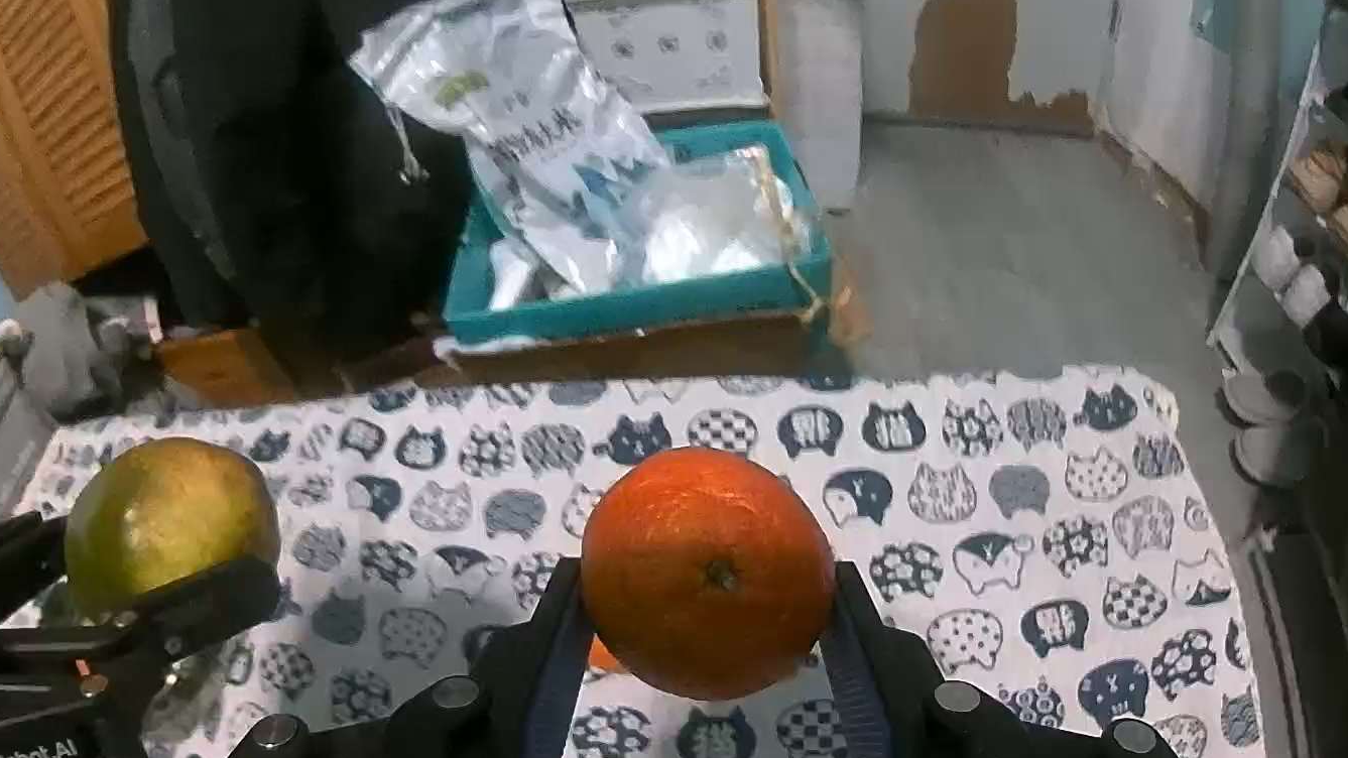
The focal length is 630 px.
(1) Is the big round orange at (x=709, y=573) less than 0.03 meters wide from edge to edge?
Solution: No.
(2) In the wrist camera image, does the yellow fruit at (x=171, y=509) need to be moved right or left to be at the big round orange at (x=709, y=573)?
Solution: right
